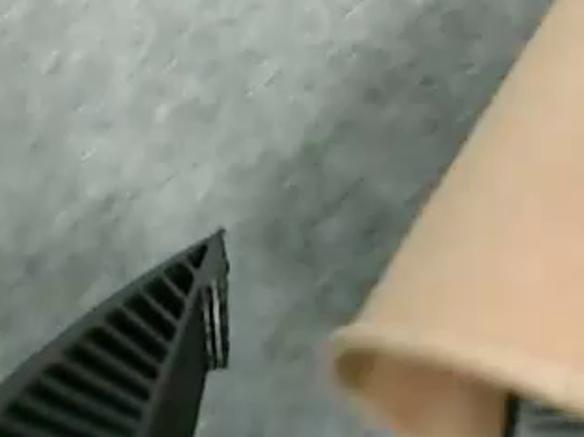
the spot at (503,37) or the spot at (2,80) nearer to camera That would be the spot at (503,37).
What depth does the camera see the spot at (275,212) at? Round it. Around 16 cm.
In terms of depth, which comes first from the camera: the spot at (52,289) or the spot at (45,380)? The spot at (45,380), by the look of it.
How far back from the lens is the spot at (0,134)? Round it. 18 cm.
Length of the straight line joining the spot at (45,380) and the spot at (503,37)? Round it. It comes to 10 cm.
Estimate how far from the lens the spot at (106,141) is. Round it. Roughly 18 cm.
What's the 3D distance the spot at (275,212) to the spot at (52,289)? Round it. Looks like 5 cm.
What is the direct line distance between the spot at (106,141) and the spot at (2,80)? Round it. It's about 3 cm.
